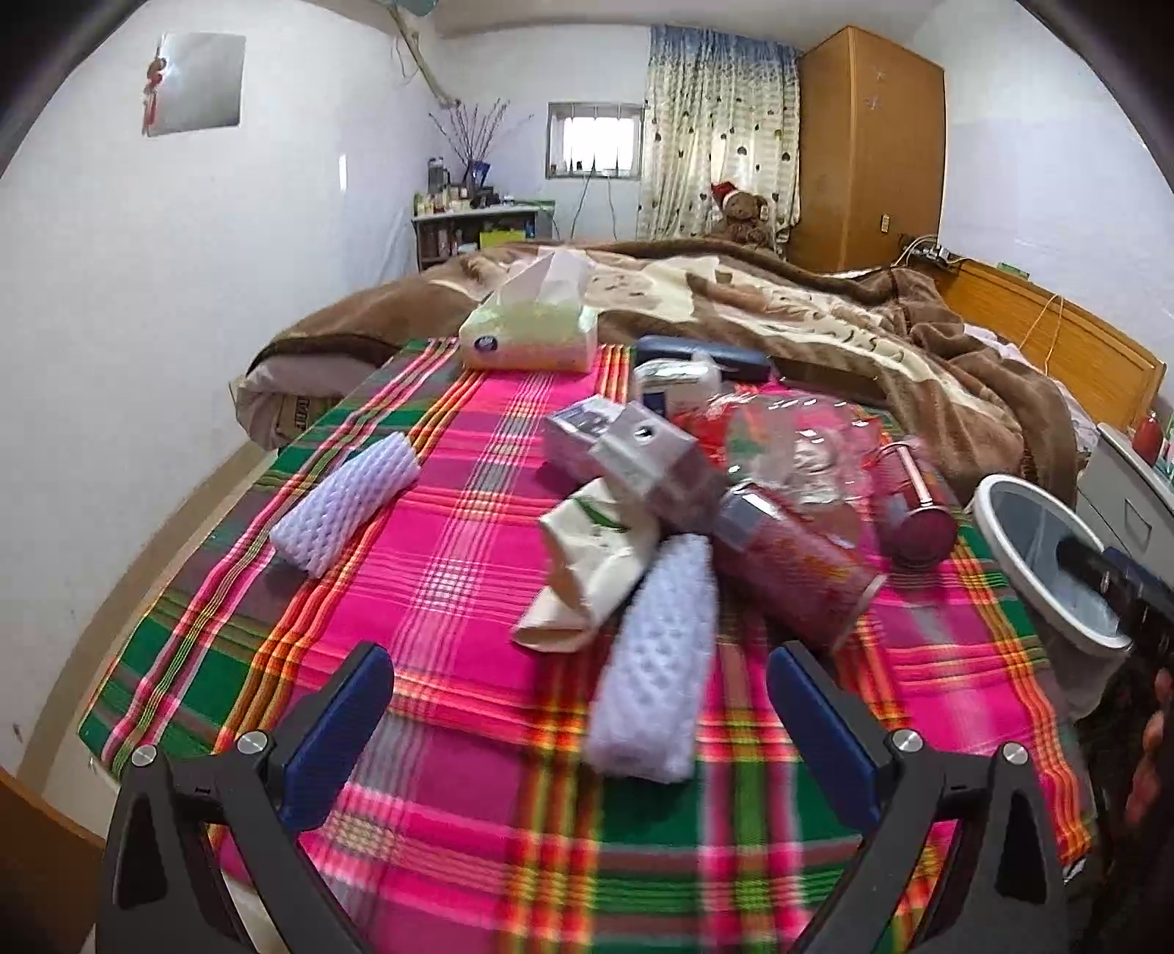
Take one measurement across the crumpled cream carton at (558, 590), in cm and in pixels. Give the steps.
Actual size ≈ 7.5 cm
Opposite edges: (518, 643), (618, 513)
Size in pixels = √((618 - 518)² + (643 - 513)²) = 164 px
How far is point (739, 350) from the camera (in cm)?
45.5
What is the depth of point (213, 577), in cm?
20.7
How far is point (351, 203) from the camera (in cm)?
142.3
